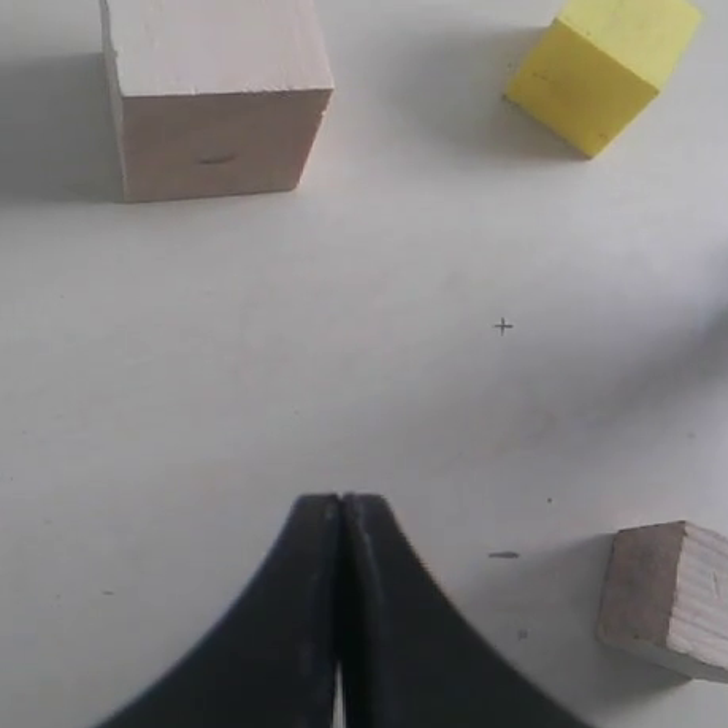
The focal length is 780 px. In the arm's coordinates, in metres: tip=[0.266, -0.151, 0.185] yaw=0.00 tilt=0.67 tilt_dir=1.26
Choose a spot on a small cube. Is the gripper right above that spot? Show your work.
Small cube: at (697, 601)
Where the gripper would land: (222, 559)
Gap right in the image ≈ 0.175 m
Gap up in the image ≈ -0.015 m
Image right, in the arm's axes = (cos(yaw), sin(yaw)) = (cos(0.00), sin(0.00)) = (1.000, 0.000)
Image up, in the arm's axes = (-sin(yaw), cos(yaw)) = (0.000, 1.000)
Move = gap right · image right + gap up · image up = 0.175 · (1.000, 0.000) + (-0.015) · (0.000, 1.000) = (0.175, -0.015) m
Target = tip + move = (0.266, -0.151) + (0.175, -0.015) = (0.441, -0.166) m
Length of the move = √(0.175² + (-0.015)²) = 0.176 m
Lined up (within 0.02 m)? 0.176 ≥ 0.02, so no
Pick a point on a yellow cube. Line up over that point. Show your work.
Yellow cube: at (605, 59)
Where the gripper would land: (222, 559)
Gap right in the image ≈ 0.163 m
Gap up in the image ≈ 0.224 m
Image right, in the arm's axes = (cos(yaw), sin(yaw)) = (cos(0.00), sin(0.00)) = (1.000, 0.000)
Image up, in the arm's axes = (-sin(yaw), cos(yaw)) = (0.000, 1.000)
Move = gap right · image right + gap up · image up = 0.163 · (1.000, 0.000) + 0.224 · (0.000, 1.000) = (0.163, 0.224) m
Target = tip + move = (0.266, -0.151) + (0.163, 0.224) = (0.429, 0.073) m
Length of the move = √(0.163² + 0.224²) = 0.277 m
Lined up to begin with (within 0.02 m)? 0.277 ≥ 0.02, so no
